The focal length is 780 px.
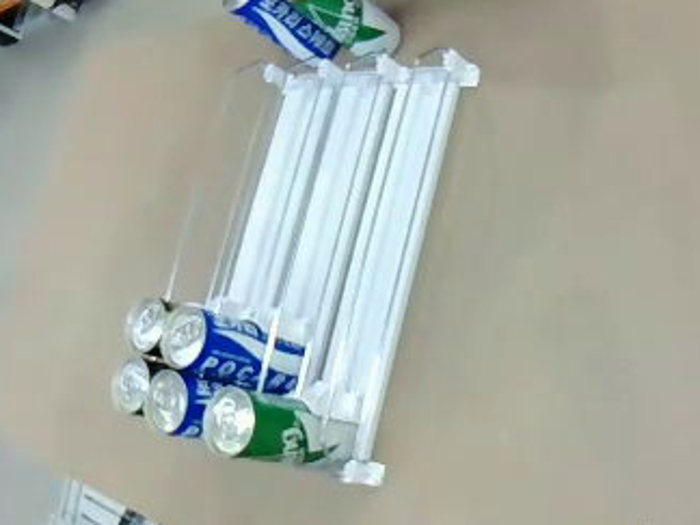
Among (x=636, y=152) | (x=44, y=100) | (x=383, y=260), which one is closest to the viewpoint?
(x=636, y=152)

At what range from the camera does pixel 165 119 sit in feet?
3.17

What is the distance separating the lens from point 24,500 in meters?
2.40

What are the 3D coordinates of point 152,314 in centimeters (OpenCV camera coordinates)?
(-17.4, 4.4, 67.7)

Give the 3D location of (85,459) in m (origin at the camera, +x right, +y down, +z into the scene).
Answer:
(-0.322, 0.230, 0.892)

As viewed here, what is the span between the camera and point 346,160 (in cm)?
74.8

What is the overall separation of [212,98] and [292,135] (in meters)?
0.17

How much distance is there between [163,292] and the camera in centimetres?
87.5

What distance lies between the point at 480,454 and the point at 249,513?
0.819 ft

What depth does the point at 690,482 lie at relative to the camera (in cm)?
48.8

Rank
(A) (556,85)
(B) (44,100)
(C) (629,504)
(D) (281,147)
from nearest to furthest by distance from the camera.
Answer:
(C) (629,504)
(A) (556,85)
(D) (281,147)
(B) (44,100)

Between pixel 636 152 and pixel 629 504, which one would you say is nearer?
pixel 629 504

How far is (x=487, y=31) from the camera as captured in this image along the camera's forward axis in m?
0.70

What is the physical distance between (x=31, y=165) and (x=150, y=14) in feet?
2.51

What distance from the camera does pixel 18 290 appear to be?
1088 mm

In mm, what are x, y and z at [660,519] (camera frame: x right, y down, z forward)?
(213, 177, 494)

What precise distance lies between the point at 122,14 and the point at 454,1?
7.914ft

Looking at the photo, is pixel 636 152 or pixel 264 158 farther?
pixel 264 158

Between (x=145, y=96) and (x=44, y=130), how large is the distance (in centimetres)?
215.0

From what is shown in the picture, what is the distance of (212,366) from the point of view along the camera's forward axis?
2.022 feet

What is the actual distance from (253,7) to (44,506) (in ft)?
6.89

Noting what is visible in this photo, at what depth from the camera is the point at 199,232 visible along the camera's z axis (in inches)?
33.93
